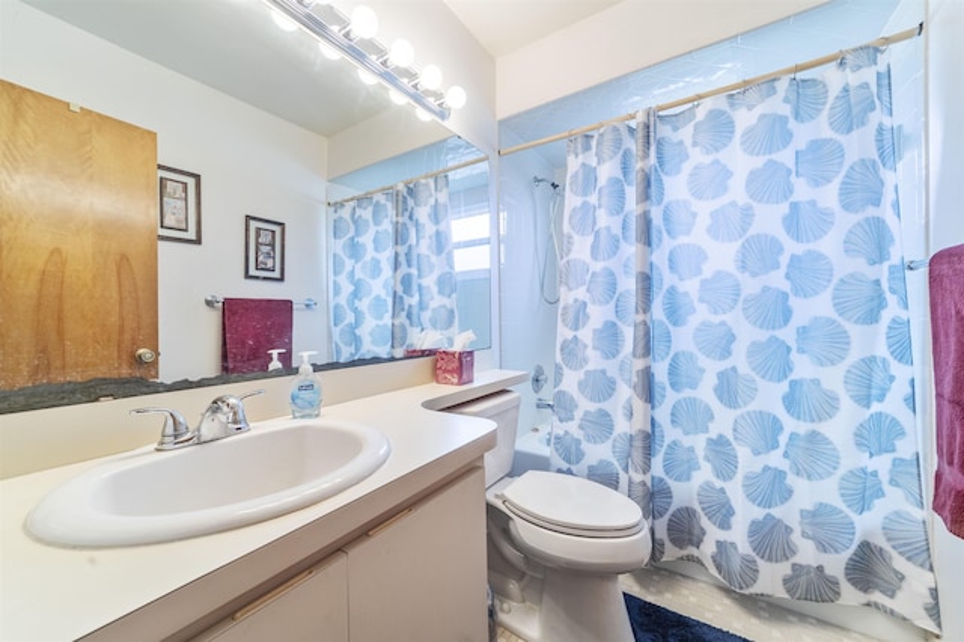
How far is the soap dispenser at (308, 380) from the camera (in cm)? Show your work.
Edge pixels: (306, 350), (306, 418)
Actual size ≈ 16.8 cm
Apparent size = 418 - 350 = 68 px
Focal length ≈ 360 px
Distance = focal length · actual size / apparent size = 360 · 16.8 / 68 = 88.9 cm
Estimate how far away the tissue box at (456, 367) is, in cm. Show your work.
Edge pixels: (434, 367), (474, 367)
Actual size ≈ 15.2 cm
Apparent size = 474 - 434 = 40 px
Distance = focal length · actual size / apparent size = 360 · 15.2 / 40 = 136.8 cm
